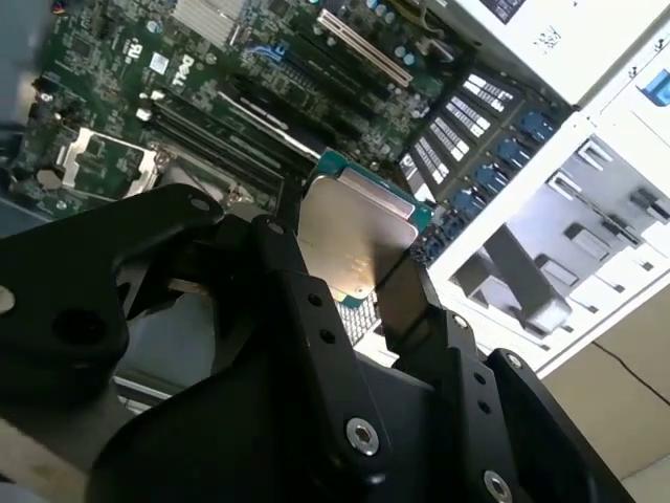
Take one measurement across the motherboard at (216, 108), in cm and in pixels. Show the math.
Real span ≈ 33.8 cm
Edge pixels: (31, 108), (430, 108)
Span in the image = 430 − 31 = 399 px
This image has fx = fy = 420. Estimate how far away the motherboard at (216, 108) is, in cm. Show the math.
Depth = focal length × real span / span in the image = 420 × 33.8 / 399 = 35.6 cm
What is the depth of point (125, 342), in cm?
6.4
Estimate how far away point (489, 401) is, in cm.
8.6
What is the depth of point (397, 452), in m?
0.07
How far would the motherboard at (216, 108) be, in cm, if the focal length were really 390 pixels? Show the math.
Depth = focal length × real span / span in the image = 390 × 33.8 / 399 = 33.0 cm
